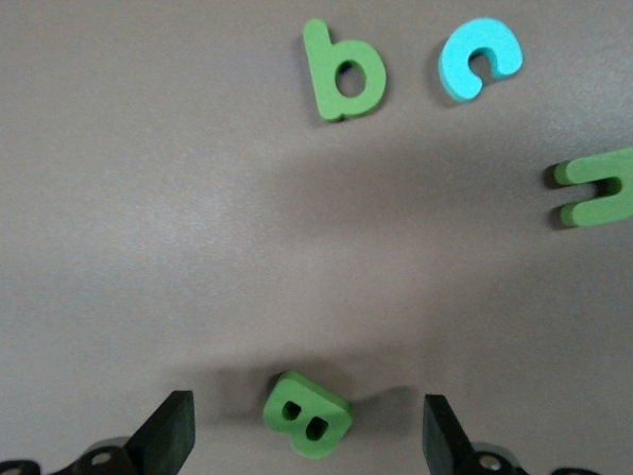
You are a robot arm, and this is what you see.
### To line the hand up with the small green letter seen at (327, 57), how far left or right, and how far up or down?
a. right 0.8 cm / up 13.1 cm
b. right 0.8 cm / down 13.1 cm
a.

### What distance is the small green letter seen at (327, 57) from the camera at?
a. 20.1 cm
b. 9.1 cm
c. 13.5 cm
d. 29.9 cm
c.

